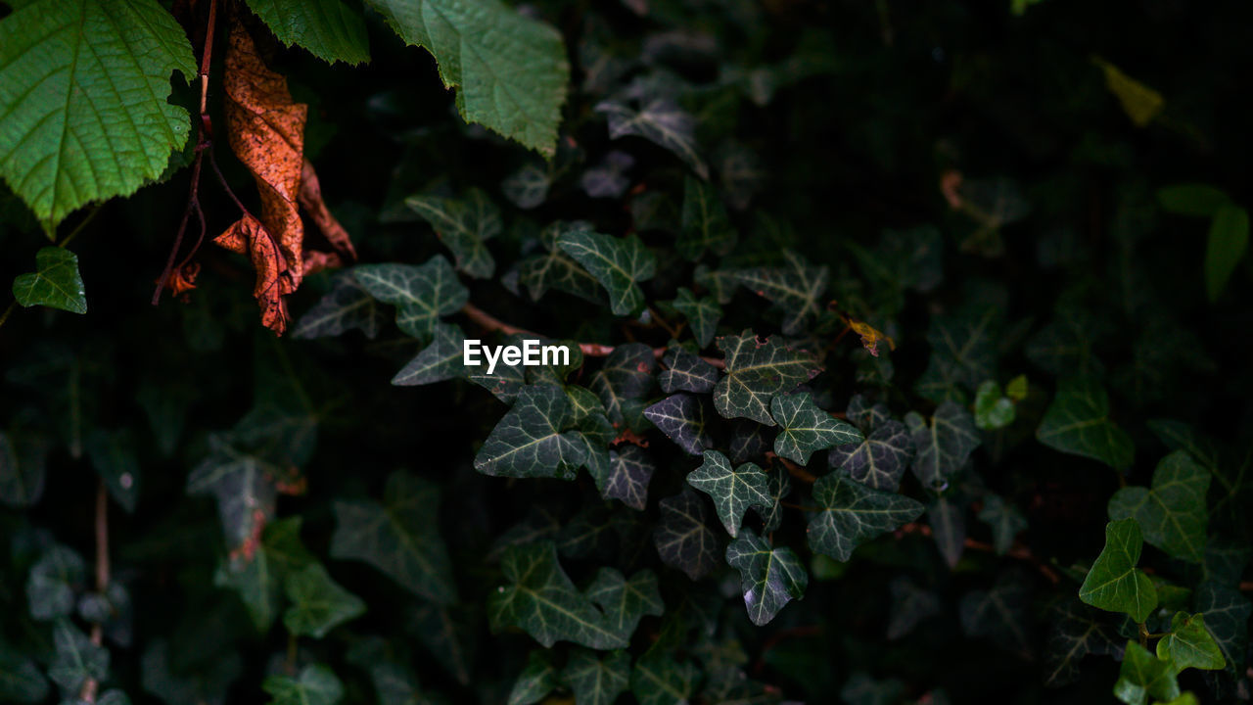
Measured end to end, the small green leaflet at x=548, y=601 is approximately 6.0 cm.
